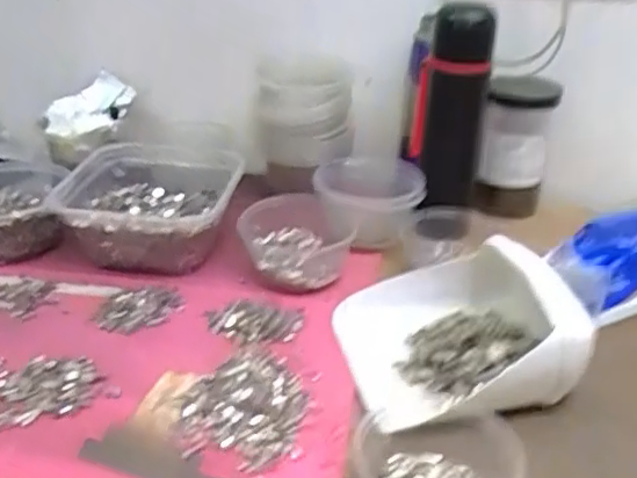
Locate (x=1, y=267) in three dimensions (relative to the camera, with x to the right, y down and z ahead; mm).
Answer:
(-320, 29, 704)

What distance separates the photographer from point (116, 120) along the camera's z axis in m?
0.854

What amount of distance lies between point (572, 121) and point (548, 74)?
0.356 feet

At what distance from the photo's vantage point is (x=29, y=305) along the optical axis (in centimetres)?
64.3

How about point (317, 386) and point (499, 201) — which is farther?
point (499, 201)

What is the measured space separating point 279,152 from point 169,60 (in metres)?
0.202

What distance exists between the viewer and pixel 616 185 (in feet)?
3.289

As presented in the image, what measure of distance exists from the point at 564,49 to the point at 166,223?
439mm

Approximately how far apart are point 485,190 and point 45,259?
49.9 cm

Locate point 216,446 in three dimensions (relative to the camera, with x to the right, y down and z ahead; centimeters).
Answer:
(-7.4, 14.9, 50.7)

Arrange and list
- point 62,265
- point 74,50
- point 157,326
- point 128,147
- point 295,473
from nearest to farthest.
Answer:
point 295,473
point 157,326
point 62,265
point 128,147
point 74,50

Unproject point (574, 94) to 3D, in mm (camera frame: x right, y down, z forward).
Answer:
(293, -165, 815)

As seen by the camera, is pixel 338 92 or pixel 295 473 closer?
pixel 295 473

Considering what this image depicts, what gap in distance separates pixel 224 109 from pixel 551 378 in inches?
20.21

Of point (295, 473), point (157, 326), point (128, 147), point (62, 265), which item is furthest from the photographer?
point (128, 147)

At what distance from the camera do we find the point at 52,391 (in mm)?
547

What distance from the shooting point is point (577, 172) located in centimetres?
94.3

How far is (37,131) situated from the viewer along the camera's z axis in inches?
37.15

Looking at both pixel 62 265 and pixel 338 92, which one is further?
pixel 338 92

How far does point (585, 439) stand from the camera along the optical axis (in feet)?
1.753

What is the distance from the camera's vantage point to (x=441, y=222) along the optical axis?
2.428 ft

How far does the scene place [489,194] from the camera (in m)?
0.841

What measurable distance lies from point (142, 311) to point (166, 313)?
0.85 inches
